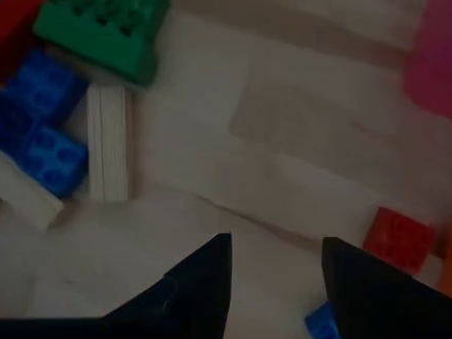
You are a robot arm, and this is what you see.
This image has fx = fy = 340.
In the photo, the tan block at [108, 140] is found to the left of the gripper.
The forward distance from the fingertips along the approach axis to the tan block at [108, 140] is 0.113 m.
